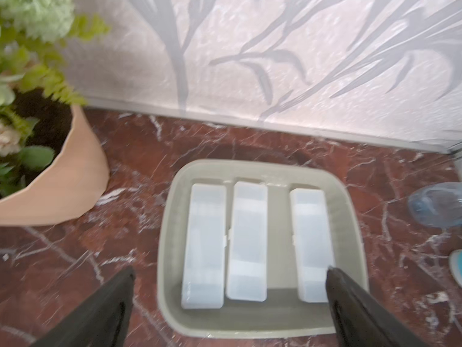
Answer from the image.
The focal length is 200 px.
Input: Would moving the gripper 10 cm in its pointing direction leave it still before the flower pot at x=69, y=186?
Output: Yes.
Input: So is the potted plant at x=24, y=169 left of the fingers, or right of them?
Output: left
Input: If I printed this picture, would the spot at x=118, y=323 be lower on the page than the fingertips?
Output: Yes.
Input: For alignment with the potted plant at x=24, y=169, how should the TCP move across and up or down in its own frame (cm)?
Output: left: 25.4; down: 3.2
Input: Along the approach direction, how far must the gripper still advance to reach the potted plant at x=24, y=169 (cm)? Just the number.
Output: 16.2
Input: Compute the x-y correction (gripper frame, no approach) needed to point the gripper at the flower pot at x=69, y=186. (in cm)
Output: left: 20.9; down: 5.8
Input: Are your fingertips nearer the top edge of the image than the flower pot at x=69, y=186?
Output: No.
